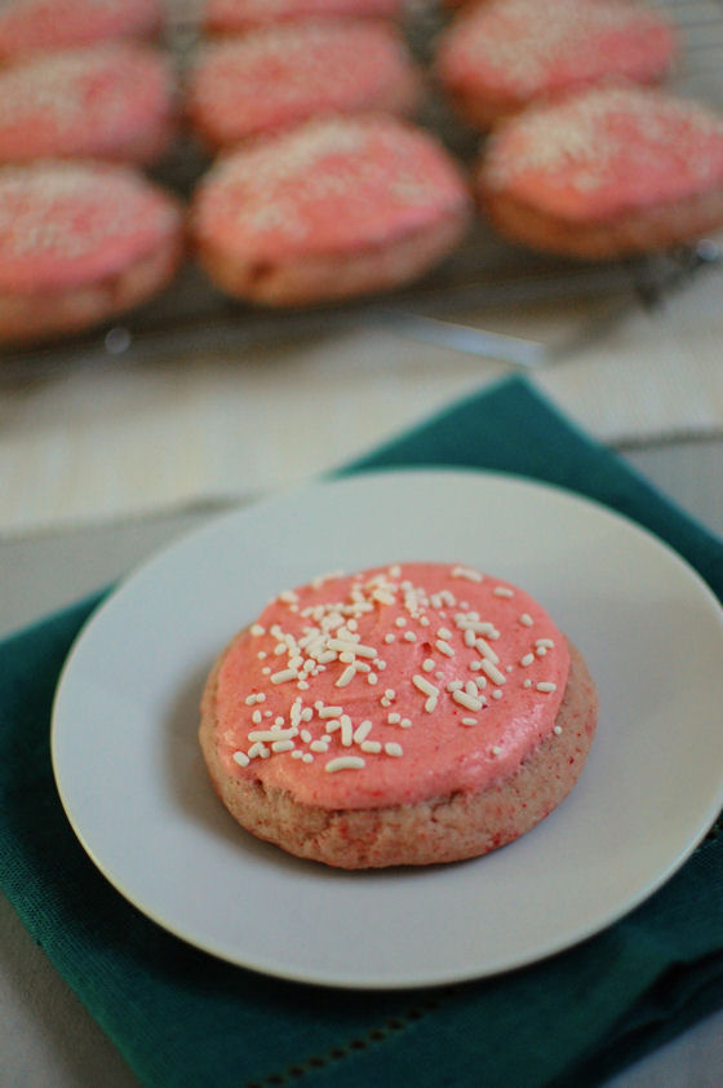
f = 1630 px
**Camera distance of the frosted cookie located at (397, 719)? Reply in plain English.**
From the viewpoint of this photo, the frosted cookie located at (397, 719) is 0.320 meters away.

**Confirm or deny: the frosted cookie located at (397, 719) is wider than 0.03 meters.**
Yes.

